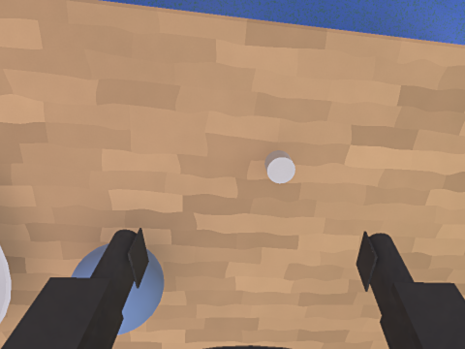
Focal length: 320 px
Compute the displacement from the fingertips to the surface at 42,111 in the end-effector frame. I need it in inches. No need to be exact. 5 inches left / 2 inches up / 3 inches forward
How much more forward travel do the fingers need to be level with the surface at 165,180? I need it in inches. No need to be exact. approximately 3 inches
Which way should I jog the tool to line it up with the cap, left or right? right
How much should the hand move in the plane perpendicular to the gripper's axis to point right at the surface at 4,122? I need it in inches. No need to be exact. 6 inches left / 1 inch up
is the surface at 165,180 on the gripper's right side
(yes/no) no
